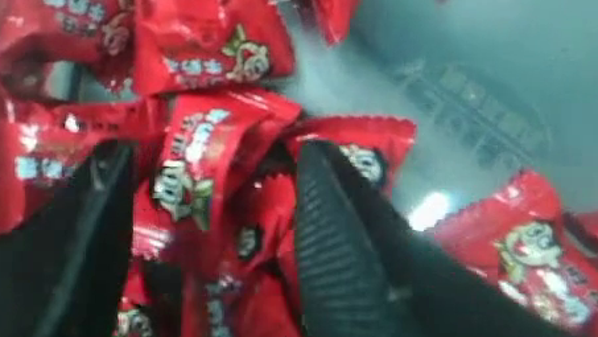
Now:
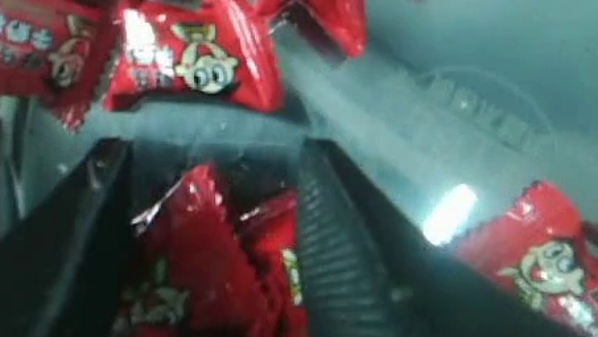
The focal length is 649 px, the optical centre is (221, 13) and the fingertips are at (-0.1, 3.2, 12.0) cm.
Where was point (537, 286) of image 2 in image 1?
[520, 258]
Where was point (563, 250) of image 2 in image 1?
[543, 230]
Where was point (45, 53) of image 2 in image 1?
[99, 24]
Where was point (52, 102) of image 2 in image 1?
[101, 68]
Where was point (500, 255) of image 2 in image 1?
[488, 232]
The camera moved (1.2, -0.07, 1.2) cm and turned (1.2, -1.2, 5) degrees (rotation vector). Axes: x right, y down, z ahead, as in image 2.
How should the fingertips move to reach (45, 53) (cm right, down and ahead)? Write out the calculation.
Same point in image 1: (99, 24)
Lens distortion: small
Without the rotation = (99, 24) rotated by (-1.2, 1.2, -5) degrees = (115, 47)
Shift in x = 115 - 45 = 70 px
Pixels from centre = 115 - 221 = -106 px
Depth = (focal length * move right - pixels from centre * move ahead) / shift = (649 * 1.2 - (-106) * 1.2) / 70 = (778.8 - (-127.2)) / 70 = 906 / 70 = 12.9 cm
Right of the camera = (x - centre x) * depth / focal length = (45 - 221) * 12.9 / 649 = -3.5 cm
Down from the camera = (y - centre y) * depth / focal length = (53 - 13) * 12.9 / 649 = 0.8 cm
Offset = (right, down, depth) - fingertips = (-3.5, 0.8, 12.9) - (-0.1, 3.2, 12.0) = (-3.4, -2.4, 0.9) cm
Between the fingers? no
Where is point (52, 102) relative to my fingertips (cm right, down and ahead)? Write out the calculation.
Same point in image 1: (101, 68)
Lens distortion: small
Without the rotation = (101, 68) rotated by (-1.2, 1.2, -5) degrees = (121, 91)
Shift in x = 121 - 52 = 69 px
Pixels from centre = 121 - 221 = -100 px
Depth = (focal length * move right - pixels from centre * move ahead) / shift = (649 * 1.2 - (-100) * 1.2) / 69 = (778.8 - (-120)) / 69 = 898.8 / 69 = 13.0 cm
Right of the camera = (x - centre x) * depth / focal length = (52 - 221) * 13.0 / 649 = -3.4 cm
Down from the camera = (y - centre y) * depth / focal length = (102 - 13) * 13.0 / 649 = 1.8 cm
Offset = (right, down, depth) - fingertips = (-3.4, 1.8, 13.0) - (-0.1, 3.2, 12.0) = (-3.3, -1.4, 1.0) cm
Between the fingers? maybe
